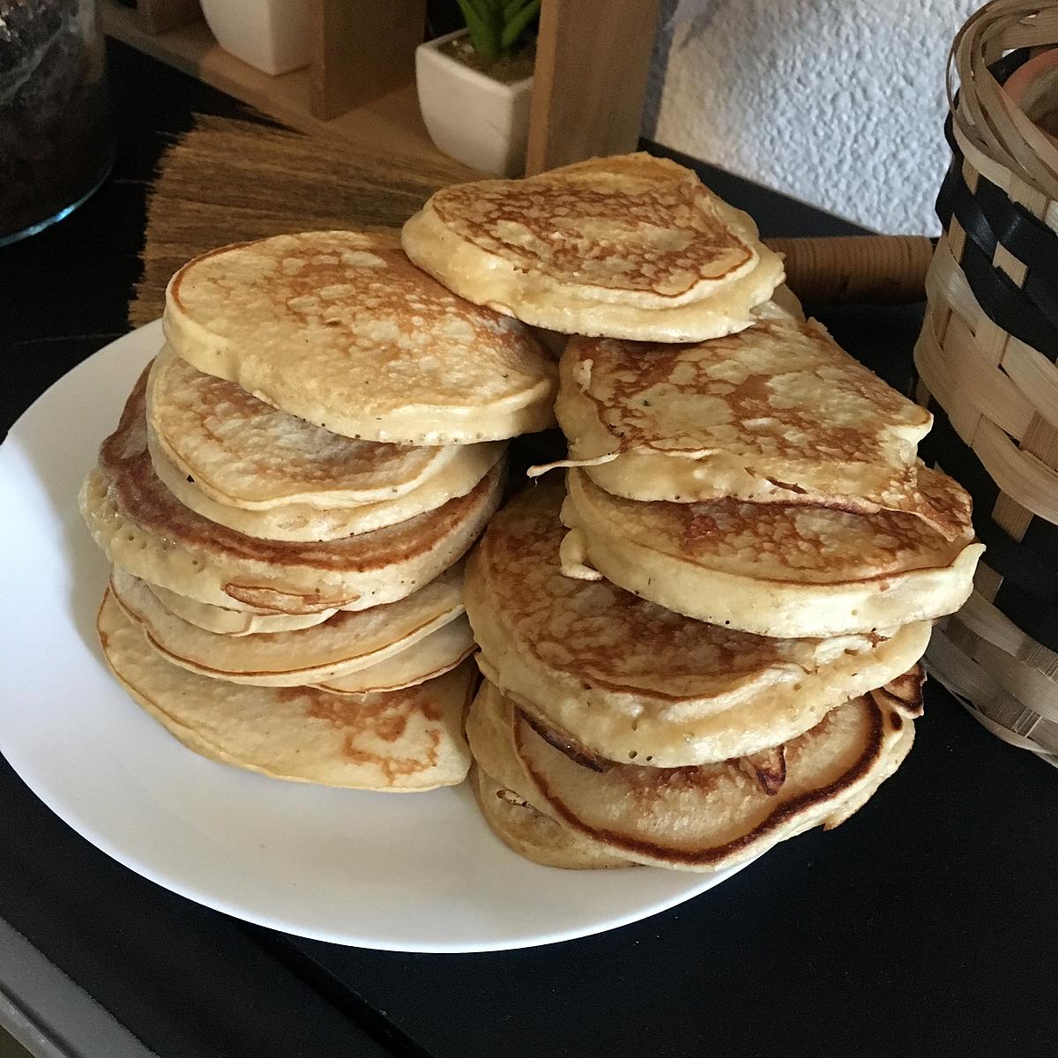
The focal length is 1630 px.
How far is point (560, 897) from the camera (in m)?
0.41
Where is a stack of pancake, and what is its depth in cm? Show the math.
Pixel: (689, 536)
Opposite edges: (625, 160), (741, 859)
Size in pixels = √((741 - 625)² + (859 - 160)²) = 709 px
Physical size ≈ 17.5 cm
Distance = focal length × physical size / size in pixels = 1630 × 17.5 / 709 = 40.2 cm
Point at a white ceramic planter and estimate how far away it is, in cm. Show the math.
Pixel: (473, 111)
Opposite edges: (416, 48), (524, 170)
Size in pixels = √((524 - 416)² + (170 - 48)²) = 163 px
Physical size ≈ 7.0 cm
Distance = focal length × physical size / size in pixels = 1630 × 7.0 / 163 = 70.0 cm
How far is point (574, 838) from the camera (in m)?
0.42
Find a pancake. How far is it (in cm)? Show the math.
Pixel: (649, 658)
Opposite edges: (467, 604), (893, 677)
Size in pixels = √((893 - 467)² + (677 - 604)²) = 432 px
Physical size ≈ 10.5 cm
Distance = focal length × physical size / size in pixels = 1630 × 10.5 / 432 = 39.6 cm
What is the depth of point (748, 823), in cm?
40.3
